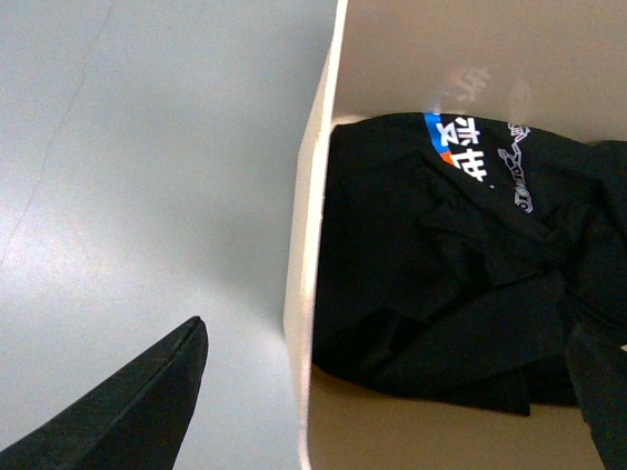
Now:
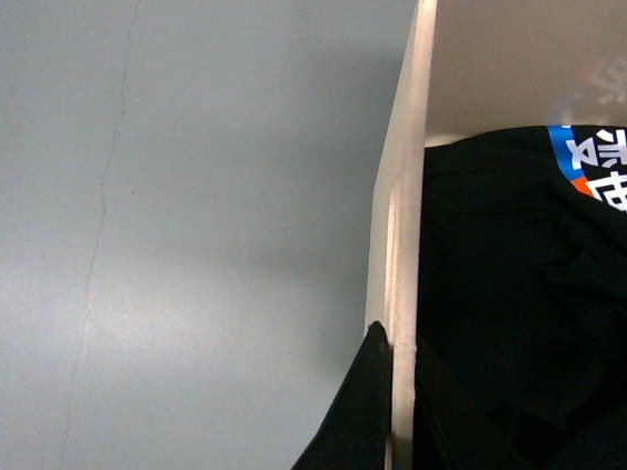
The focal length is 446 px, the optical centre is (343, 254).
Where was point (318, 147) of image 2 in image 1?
[302, 65]
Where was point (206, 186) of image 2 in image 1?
[187, 70]
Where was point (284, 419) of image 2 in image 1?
[217, 302]
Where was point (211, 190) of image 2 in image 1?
[192, 76]
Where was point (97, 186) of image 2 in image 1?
[73, 37]
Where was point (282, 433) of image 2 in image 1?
[214, 315]
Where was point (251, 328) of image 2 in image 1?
[204, 213]
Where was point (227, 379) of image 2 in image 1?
[170, 255]
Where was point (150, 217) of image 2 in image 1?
[124, 84]
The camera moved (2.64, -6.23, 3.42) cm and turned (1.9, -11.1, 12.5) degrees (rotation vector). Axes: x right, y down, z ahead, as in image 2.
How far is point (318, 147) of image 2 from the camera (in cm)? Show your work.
In image 1: (302, 65)
Lens distortion: small
With the camera's turn undone = (302, 65) rotated by (-1.9, 11.1, -12.5) degrees = (350, 87)
Disparity in y = 87 − 147 = -60 px
Pixels from centre = 87 − 254 = -167 px
Depth = (focal length × move down − pixels from centre × move ahead) / disparity = (446 × (-6.23) − (-167) × 3.42) / (-60) = (-2778.58 − (-571.14)) / (-60) = -2207.44 / (-60) = 36.8 cm
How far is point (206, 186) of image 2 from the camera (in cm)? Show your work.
In image 1: (187, 70)
Lens distortion: small
With the camera's turn undone = (187, 70) rotated by (-1.9, 11.1, -12.5) degrees = (248, 123)
Disparity in y = 123 − 186 = -63 px
Pixels from centre = 123 − 254 = -131 px
Depth = (focal length × move down − pixels from centre × move ahead) / disparity = (446 × (-6.23) − (-131) × 3.42) / (-63) = (-2778.58 − (-448.02)) / (-63) = -2330.56 / (-63) = 37.0 cm
